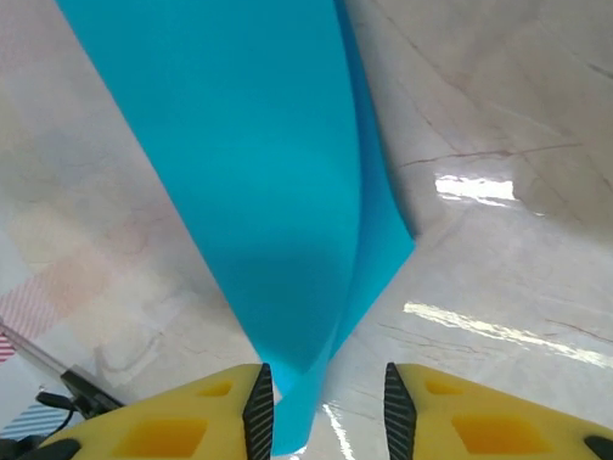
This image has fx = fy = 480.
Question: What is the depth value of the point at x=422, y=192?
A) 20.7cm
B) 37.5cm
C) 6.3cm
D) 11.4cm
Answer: D

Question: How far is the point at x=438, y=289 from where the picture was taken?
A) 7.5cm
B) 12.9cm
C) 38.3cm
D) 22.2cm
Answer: B

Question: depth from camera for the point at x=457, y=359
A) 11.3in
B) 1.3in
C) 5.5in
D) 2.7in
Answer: C

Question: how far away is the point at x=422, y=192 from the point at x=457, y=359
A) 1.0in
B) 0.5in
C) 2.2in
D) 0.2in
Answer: C

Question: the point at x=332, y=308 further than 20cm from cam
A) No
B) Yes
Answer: A

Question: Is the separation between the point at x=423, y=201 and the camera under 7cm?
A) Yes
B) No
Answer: B

